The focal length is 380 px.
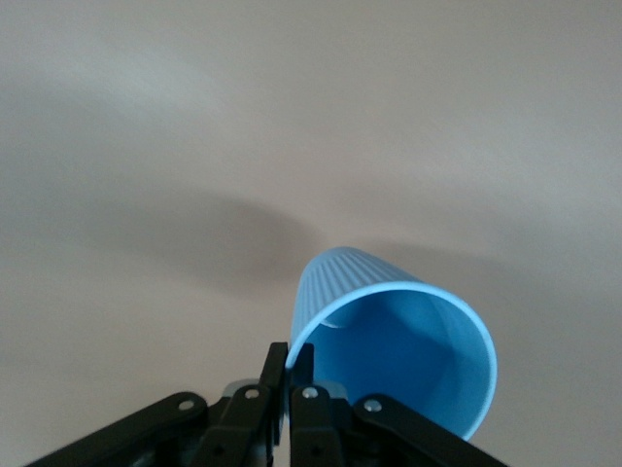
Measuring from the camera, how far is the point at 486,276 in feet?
1.044

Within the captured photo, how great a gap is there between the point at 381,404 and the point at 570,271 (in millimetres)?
287

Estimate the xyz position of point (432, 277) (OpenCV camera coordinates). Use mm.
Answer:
(101, 34, 318)

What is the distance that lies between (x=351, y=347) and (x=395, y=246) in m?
0.110

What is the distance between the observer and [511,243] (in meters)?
0.312

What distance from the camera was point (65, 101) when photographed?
0.940ft

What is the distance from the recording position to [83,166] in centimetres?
29.8

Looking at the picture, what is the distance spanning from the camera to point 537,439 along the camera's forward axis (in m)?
0.354

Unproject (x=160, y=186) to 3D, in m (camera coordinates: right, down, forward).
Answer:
(-0.123, -0.041, 0.301)

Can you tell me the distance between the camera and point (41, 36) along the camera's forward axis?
0.276 metres

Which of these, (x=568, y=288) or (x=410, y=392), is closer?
(x=410, y=392)

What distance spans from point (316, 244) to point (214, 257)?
0.086 metres

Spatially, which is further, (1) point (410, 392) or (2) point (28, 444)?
(2) point (28, 444)

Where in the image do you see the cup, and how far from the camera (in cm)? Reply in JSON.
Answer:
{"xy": [408, 350], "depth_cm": 19.7}

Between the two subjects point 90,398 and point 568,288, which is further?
point 90,398

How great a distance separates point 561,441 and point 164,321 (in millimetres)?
385

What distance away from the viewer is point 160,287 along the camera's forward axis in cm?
32.1

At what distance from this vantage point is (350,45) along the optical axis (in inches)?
10.92
